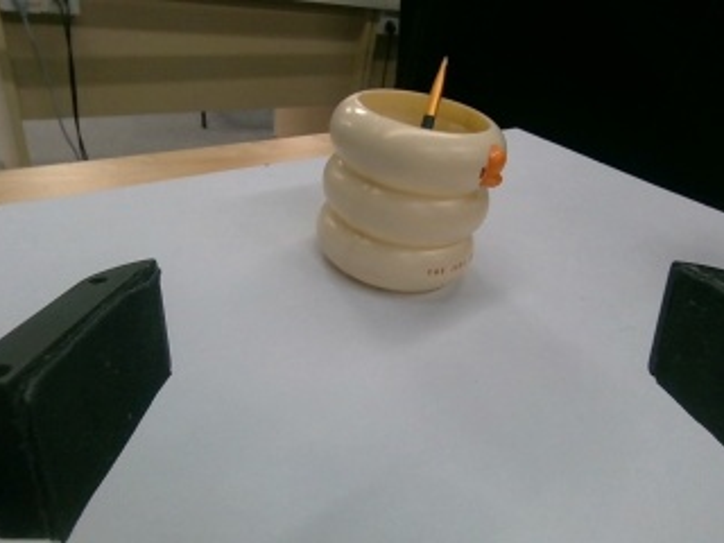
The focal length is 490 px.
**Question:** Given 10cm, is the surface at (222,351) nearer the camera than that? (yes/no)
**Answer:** no

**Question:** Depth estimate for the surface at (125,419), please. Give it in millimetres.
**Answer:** approximately 79mm

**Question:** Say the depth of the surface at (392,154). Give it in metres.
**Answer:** approximately 0.252m

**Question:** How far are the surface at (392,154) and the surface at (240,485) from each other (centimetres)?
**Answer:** approximately 16.8cm

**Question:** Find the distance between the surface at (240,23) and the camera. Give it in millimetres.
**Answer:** approximately 1530mm

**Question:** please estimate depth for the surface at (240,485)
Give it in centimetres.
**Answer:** approximately 18.3cm

